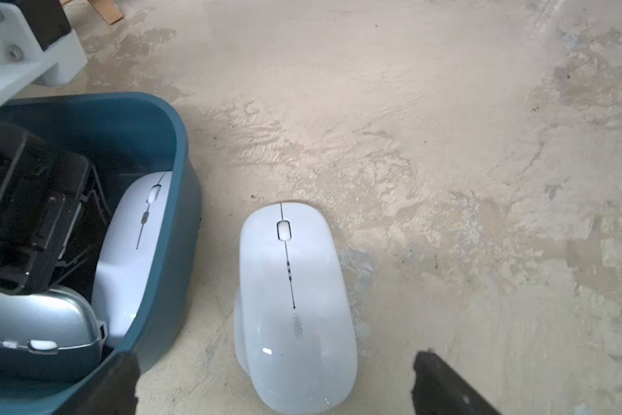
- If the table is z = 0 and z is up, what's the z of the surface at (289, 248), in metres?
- 0.027m
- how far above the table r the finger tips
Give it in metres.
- 0.097m
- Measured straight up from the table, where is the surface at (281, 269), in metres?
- 0.030m
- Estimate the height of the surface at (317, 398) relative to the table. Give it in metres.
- 0.019m
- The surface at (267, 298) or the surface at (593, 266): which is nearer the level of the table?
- the surface at (593, 266)
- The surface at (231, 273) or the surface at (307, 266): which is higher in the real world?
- the surface at (307, 266)
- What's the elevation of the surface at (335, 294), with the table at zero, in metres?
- 0.027m
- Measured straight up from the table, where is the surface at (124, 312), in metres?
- 0.025m
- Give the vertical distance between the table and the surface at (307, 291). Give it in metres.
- 0.030m
